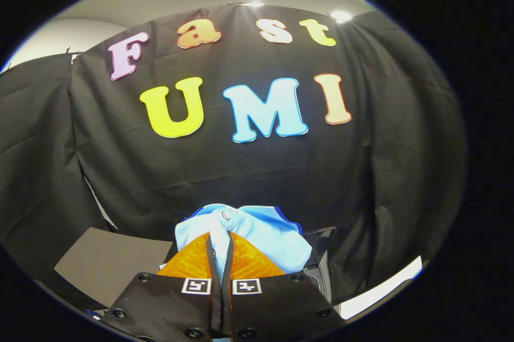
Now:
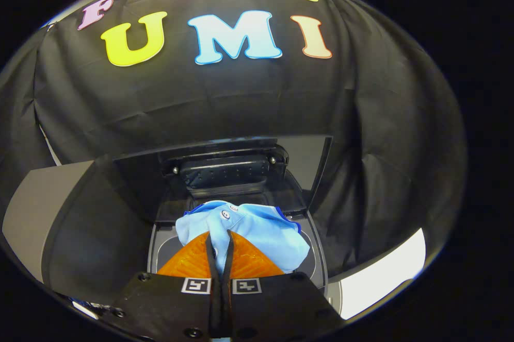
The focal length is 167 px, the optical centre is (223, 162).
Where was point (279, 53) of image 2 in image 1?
[305, 129]
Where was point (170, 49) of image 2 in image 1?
[209, 123]
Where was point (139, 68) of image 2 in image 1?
[182, 141]
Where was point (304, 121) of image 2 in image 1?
[326, 185]
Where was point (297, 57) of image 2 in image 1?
[321, 127]
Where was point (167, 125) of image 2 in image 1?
[210, 195]
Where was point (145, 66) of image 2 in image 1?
[188, 139]
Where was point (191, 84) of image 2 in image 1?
[230, 161]
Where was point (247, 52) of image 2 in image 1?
[278, 130]
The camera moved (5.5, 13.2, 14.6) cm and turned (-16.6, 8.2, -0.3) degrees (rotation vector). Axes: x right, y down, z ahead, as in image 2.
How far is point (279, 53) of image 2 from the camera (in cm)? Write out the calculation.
In image 1: (305, 129)
Lens distortion: too large to triangulate
Estimated depth ~ 49.5 cm
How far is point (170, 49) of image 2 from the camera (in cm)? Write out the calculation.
In image 1: (209, 123)
Lens distortion: too large to triangulate
Estimated depth ~ 48.2 cm
